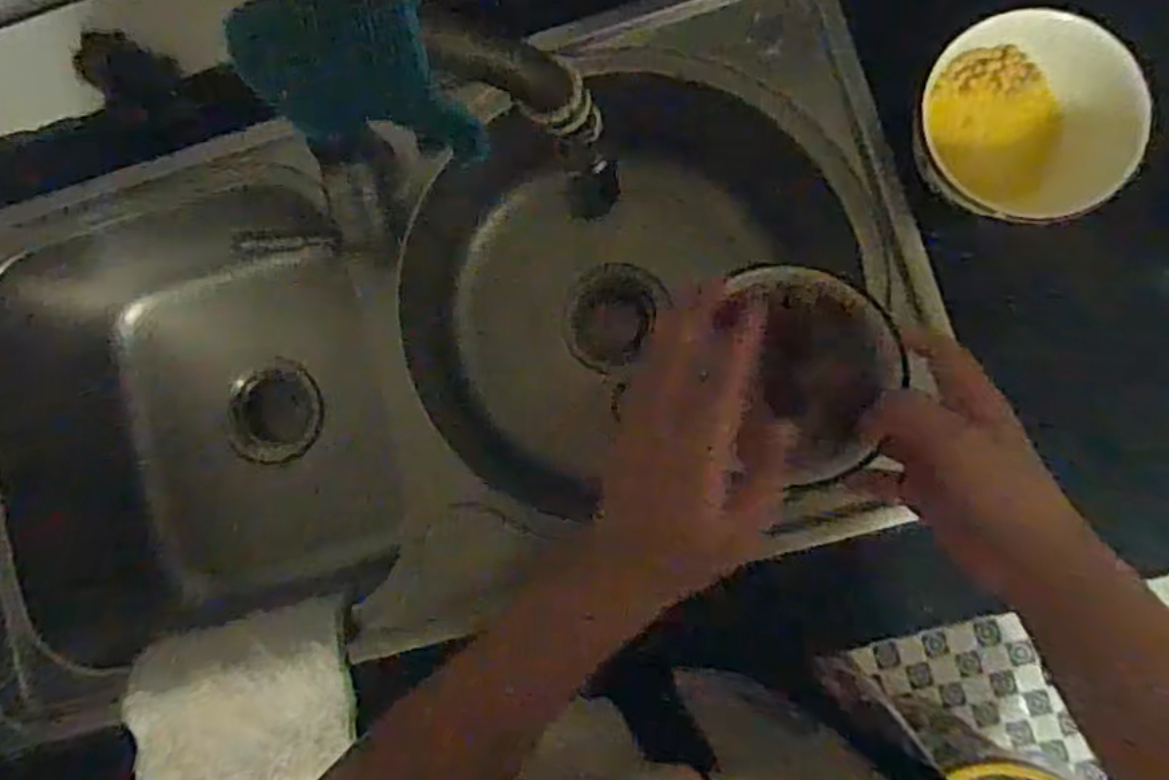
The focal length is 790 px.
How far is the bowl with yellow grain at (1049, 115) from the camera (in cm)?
53.4
